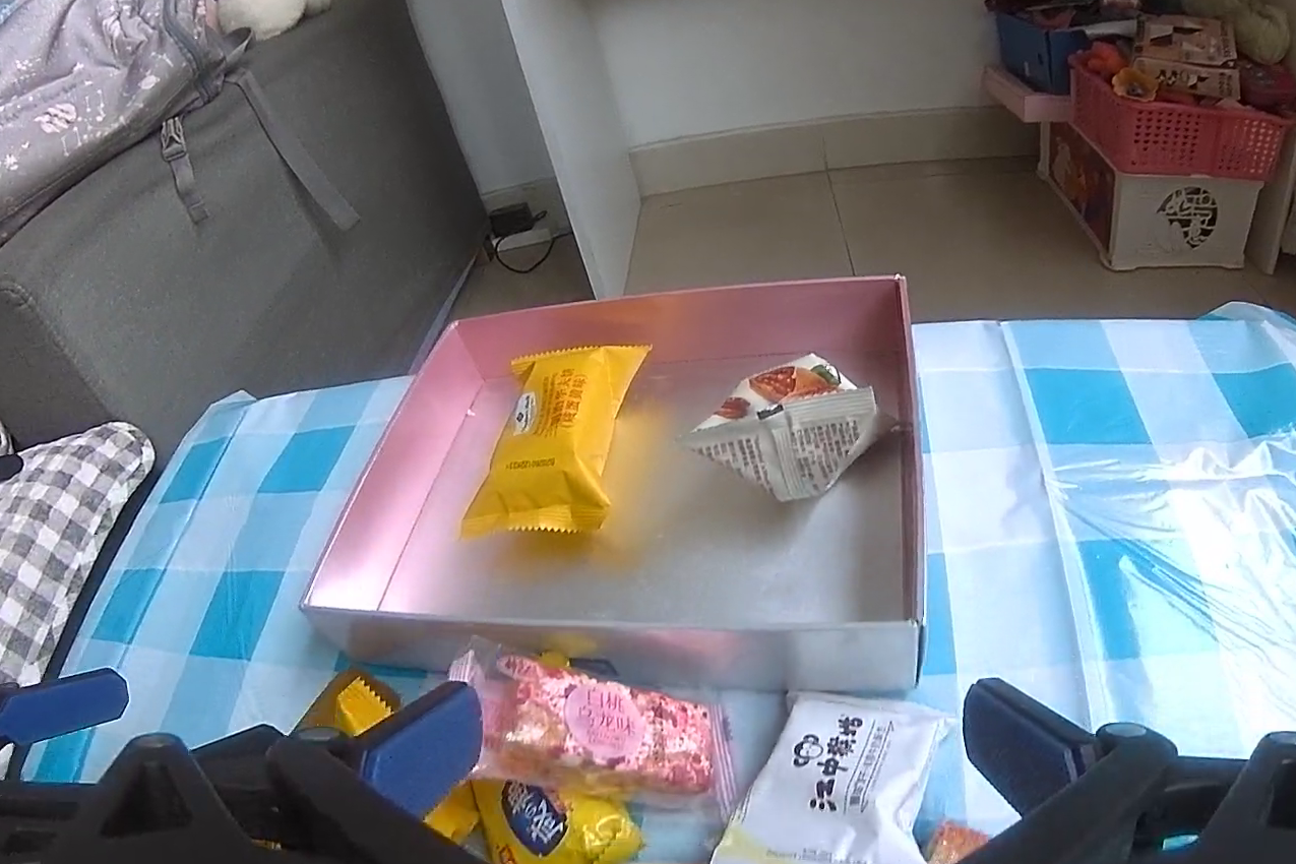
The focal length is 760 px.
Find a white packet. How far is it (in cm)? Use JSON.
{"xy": [798, 423], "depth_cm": 29.2}
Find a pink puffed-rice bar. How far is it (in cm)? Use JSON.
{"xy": [555, 726], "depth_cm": 22.3}
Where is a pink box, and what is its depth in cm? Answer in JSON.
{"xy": [714, 583], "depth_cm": 31.1}
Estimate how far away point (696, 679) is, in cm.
27.1
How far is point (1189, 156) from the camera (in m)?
0.755
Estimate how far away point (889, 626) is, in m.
0.231
